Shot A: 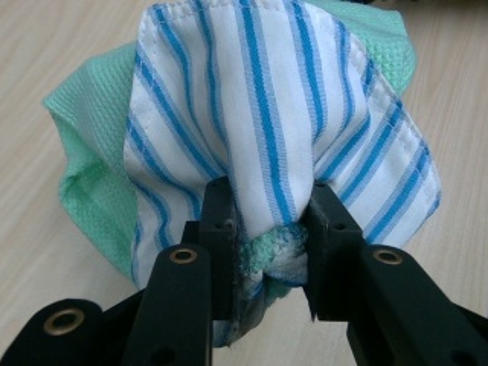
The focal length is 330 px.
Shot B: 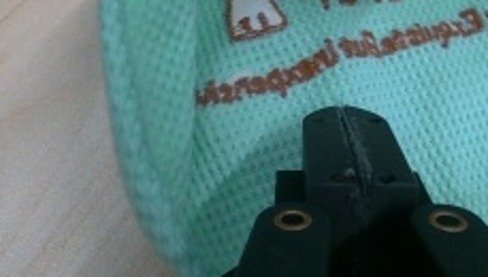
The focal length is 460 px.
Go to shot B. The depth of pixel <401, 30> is 10.3 centimetres.
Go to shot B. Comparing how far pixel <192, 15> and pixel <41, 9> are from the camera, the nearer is pixel <192, 15>.
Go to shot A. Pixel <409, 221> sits 10.7 centimetres from the camera.
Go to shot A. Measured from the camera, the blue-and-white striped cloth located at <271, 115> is 8.8 centimetres away.
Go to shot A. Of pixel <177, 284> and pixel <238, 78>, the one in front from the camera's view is pixel <177, 284>.
